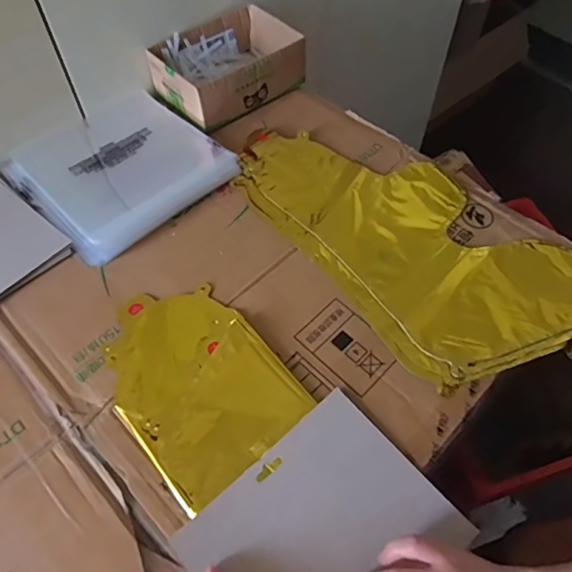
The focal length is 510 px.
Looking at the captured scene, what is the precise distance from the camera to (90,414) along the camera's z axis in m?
0.479

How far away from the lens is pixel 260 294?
551 millimetres

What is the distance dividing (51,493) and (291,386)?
8.90 inches

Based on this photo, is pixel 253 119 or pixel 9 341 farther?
pixel 253 119

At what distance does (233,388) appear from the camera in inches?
19.05

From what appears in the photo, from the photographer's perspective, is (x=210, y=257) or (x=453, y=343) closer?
(x=453, y=343)

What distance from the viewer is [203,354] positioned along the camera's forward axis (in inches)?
19.74

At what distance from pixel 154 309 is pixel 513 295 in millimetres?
385

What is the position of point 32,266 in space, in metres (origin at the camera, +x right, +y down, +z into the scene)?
(-0.283, -0.022, 0.571)

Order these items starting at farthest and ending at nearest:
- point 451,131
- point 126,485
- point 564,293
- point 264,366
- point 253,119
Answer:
point 451,131, point 253,119, point 564,293, point 264,366, point 126,485

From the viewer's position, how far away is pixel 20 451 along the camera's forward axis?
18.12 inches

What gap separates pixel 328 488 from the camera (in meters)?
0.440

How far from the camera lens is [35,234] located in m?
0.591

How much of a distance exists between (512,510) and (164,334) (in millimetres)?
1031

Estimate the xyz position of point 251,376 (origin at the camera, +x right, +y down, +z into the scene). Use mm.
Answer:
(-33, 86, 490)

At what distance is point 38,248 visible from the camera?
58.2cm

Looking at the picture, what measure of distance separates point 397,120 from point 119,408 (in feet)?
4.120

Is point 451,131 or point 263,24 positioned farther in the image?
point 451,131

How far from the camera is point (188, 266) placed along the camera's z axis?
22.46 inches

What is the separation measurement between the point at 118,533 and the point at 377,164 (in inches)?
19.86

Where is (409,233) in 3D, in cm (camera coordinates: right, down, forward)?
(14.4, -6.1, 59.4)

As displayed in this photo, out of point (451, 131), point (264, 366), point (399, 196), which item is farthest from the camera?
point (451, 131)
